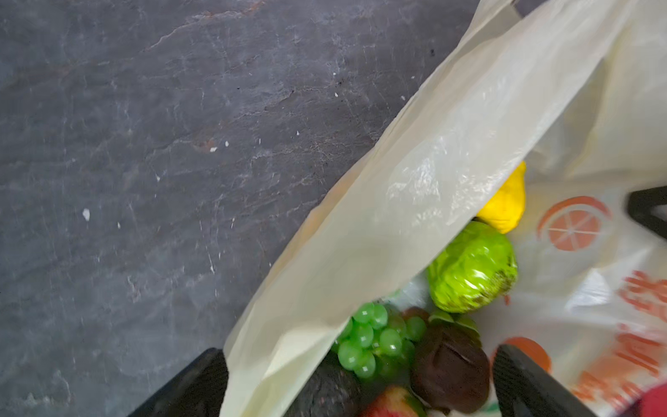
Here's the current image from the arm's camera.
Q1. Is it more than 40 cm from the camera to the yellow citrus located at (504,205)?
A) Yes B) No
A1. B

Q2. Pixel (478,331) or pixel (659,304): which one is nearer the camera?
A) pixel (478,331) B) pixel (659,304)
A2. B

Q3. For pixel (374,316) and pixel (225,250), which is farther from the camera?
A) pixel (374,316) B) pixel (225,250)
A3. B

Q4. I'm wondering how far the bumpy green fruit located at (473,267) is from the yellow citrus located at (504,205).
A) 3.2 cm B) 1.9 cm C) 5.3 cm
A4. C

Q5. I want the one farther from the camera, the bumpy green fruit located at (473,267) or pixel (384,382).
A) the bumpy green fruit located at (473,267) B) pixel (384,382)
A5. B

Q6. By how much does the camera's distance to pixel (39,310) exceed its distance to pixel (605,341)?
A) 11.9 cm B) 6.1 cm
A6. A

Q7. distance pixel (605,341) and pixel (39,310)
A) 96.8 cm B) 44.9 cm C) 208.8 cm D) 450.4 cm
A7. B

